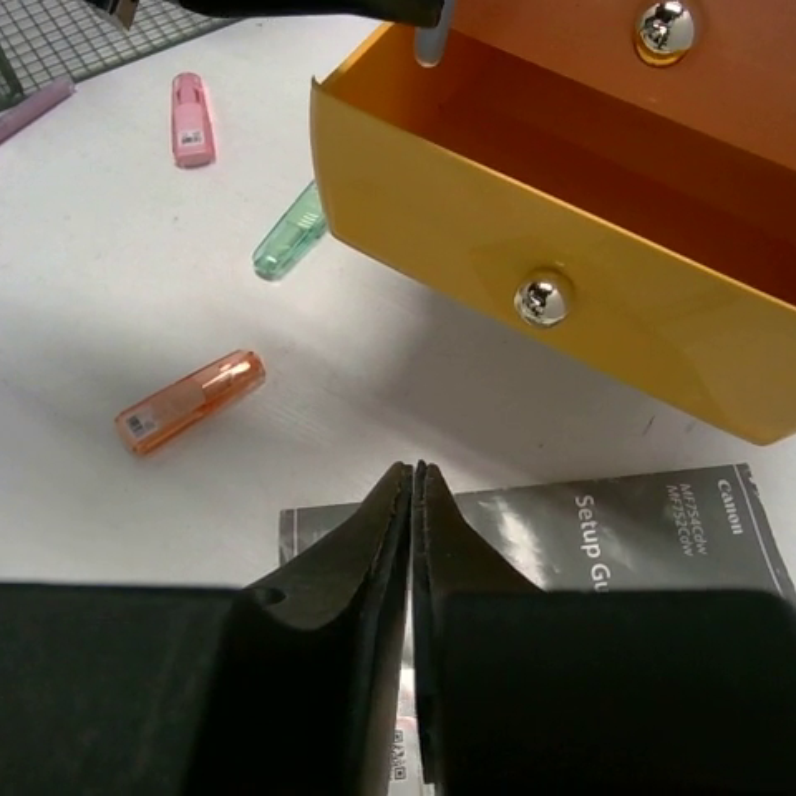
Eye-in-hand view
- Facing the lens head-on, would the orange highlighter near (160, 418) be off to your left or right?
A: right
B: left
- A
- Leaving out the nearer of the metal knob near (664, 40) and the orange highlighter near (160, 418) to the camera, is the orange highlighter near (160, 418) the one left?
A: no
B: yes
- B
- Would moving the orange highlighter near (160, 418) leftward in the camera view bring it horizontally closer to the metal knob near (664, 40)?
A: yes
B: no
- B
